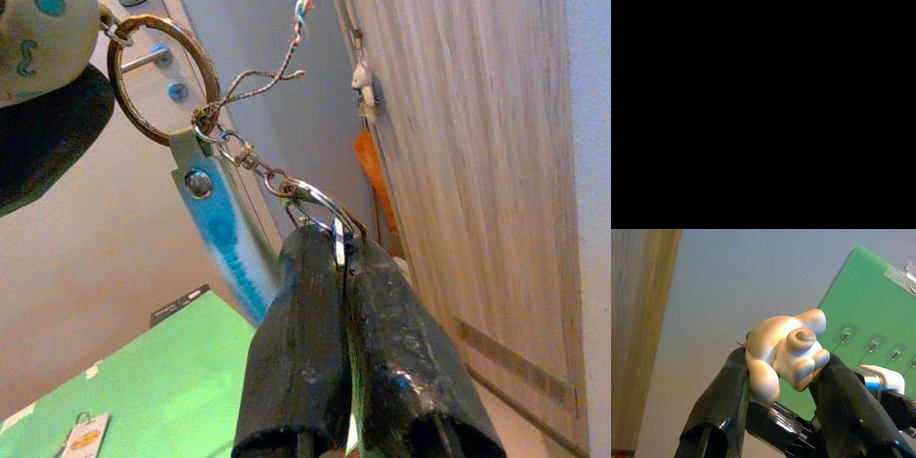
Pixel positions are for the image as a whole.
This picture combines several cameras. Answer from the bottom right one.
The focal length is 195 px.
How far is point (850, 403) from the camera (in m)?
0.063
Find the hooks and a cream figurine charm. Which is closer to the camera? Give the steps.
Hooks: at (872, 345), depth: about 46.6 cm
Cream figurine charm: at (785, 351), depth: about 8.0 cm
Comparison: 8.0 < 46.6
Closer to the camera: cream figurine charm
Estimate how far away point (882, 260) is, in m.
0.375
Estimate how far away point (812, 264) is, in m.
0.368
